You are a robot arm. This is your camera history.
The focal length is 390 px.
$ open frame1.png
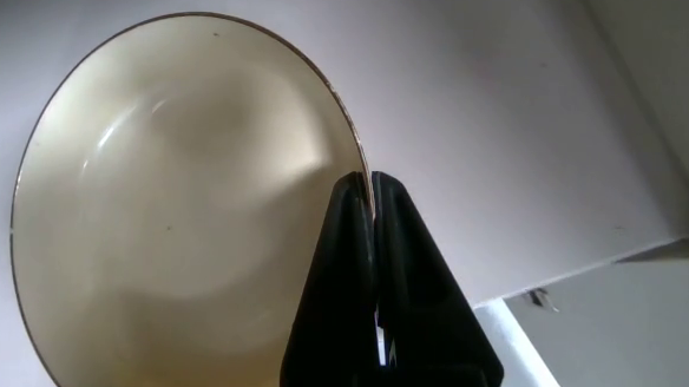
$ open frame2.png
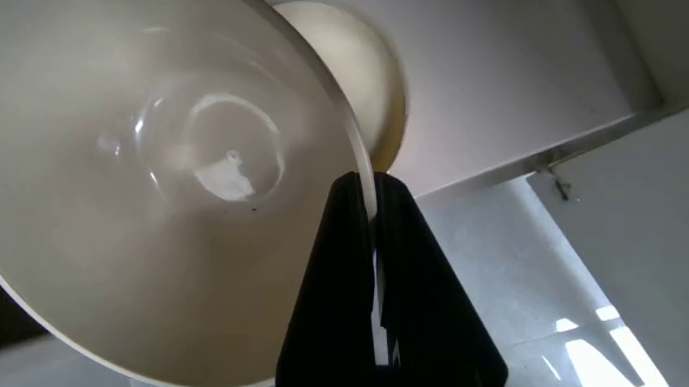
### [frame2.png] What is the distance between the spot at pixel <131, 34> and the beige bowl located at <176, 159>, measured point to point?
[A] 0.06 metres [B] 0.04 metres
[A] 0.06 metres

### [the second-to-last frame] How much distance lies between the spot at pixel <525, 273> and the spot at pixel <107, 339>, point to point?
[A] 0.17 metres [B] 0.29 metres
[A] 0.17 metres

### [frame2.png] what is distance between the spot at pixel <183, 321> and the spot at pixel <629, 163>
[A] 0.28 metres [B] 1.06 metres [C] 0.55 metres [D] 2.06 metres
[A] 0.28 metres

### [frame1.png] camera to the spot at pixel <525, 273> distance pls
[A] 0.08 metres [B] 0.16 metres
[B] 0.16 metres

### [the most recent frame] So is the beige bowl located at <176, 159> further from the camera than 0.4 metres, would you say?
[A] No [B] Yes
[A] No

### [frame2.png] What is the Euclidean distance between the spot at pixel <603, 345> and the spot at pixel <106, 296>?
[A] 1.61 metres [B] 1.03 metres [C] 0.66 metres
[C] 0.66 metres

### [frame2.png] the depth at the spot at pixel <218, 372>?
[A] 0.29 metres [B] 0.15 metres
[B] 0.15 metres

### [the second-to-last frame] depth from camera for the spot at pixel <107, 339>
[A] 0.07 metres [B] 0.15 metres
[B] 0.15 metres

